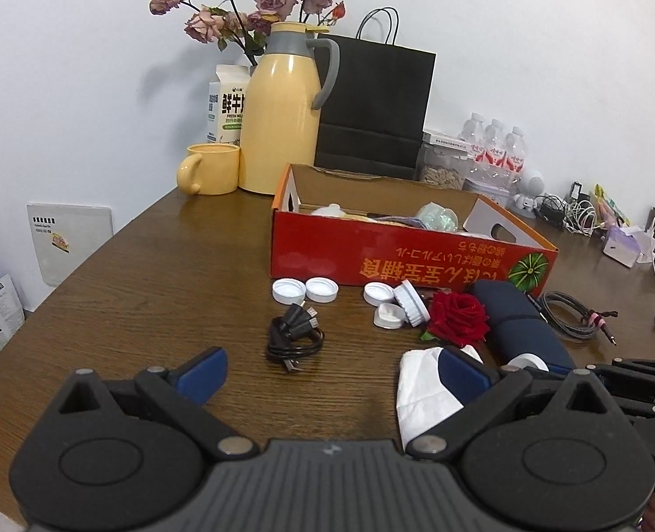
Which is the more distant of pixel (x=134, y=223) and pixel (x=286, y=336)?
pixel (x=134, y=223)
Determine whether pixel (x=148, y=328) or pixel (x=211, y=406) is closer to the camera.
pixel (x=211, y=406)
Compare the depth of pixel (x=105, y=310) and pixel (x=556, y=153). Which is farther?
pixel (x=556, y=153)
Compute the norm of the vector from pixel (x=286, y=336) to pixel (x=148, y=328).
around 11.5 cm
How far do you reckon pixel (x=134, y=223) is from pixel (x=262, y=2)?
around 43.5 cm
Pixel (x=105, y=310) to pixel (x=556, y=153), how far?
around 107.5 cm
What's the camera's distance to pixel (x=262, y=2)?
around 44.1 cm
